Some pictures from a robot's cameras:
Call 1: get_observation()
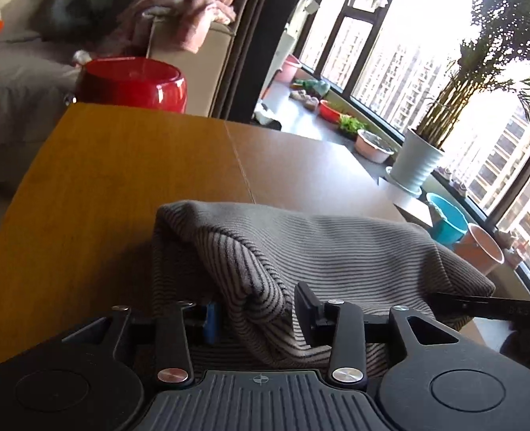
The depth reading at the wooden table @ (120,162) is 31.9 cm.
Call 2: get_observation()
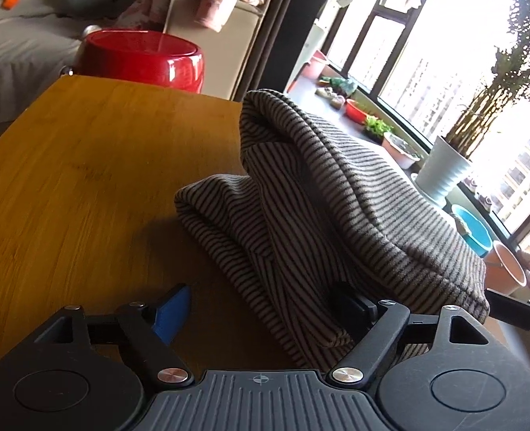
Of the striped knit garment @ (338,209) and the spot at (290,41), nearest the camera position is the striped knit garment @ (338,209).
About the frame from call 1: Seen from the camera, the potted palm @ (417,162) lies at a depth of 174.9 cm.
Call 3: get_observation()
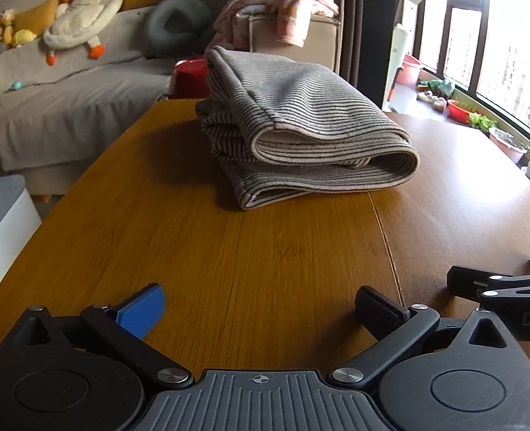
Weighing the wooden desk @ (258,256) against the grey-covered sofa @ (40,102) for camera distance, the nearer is the wooden desk.
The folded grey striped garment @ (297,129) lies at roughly 19.5 cm from the camera.
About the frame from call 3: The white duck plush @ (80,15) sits 104.1 cm from the camera.
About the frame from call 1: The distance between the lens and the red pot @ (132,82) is 45.5 cm.
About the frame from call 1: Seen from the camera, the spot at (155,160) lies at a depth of 34.7 cm.
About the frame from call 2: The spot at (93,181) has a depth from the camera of 20.2 cm.
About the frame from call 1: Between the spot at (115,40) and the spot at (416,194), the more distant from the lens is the spot at (416,194).
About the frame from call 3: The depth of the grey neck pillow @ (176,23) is 109.3 cm.
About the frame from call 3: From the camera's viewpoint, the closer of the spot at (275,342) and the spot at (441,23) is the spot at (275,342).
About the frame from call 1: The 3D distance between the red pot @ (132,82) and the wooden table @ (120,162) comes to 23.0 cm.
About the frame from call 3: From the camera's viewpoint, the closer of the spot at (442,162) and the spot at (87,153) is the spot at (442,162).
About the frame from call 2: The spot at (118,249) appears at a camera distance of 17.1 cm.
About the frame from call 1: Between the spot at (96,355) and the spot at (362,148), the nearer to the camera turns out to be the spot at (96,355).
